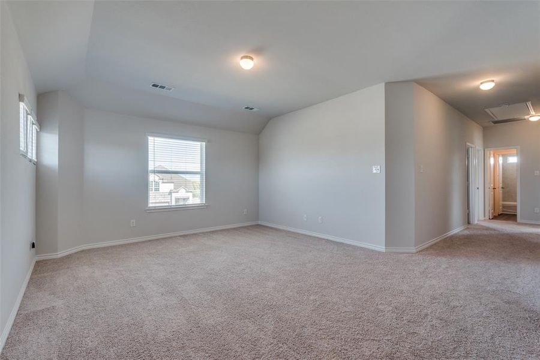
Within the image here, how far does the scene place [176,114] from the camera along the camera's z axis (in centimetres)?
504

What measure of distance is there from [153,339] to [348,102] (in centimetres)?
433

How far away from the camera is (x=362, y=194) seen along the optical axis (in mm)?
4305

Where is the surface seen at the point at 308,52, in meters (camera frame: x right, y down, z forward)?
(0.46, -1.54, 3.02)

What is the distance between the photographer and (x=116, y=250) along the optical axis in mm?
4156

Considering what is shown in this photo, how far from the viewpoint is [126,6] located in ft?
7.22

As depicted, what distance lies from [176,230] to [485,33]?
5.63m

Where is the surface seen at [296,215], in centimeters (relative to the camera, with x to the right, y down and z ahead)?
(59, 78, 556)

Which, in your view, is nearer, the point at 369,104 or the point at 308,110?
the point at 369,104

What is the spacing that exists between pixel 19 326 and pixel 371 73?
4.66 meters

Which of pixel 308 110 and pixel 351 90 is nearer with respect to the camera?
pixel 351 90

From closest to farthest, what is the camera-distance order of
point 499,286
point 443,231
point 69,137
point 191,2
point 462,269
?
point 191,2 < point 499,286 < point 462,269 < point 69,137 < point 443,231

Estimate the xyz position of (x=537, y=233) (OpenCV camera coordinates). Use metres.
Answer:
(5.56, 1.11, 5.19)

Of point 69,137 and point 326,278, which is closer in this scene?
point 326,278

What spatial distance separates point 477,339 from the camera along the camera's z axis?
1799 mm

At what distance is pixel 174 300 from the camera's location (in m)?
2.41

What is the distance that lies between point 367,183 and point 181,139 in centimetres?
384

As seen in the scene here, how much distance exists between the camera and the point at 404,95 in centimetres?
397

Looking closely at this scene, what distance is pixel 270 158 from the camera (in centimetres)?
627

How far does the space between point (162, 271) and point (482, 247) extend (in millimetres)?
5025

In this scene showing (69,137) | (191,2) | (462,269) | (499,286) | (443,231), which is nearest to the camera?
(191,2)

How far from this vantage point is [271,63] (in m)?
3.29

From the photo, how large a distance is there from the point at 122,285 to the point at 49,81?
9.63ft
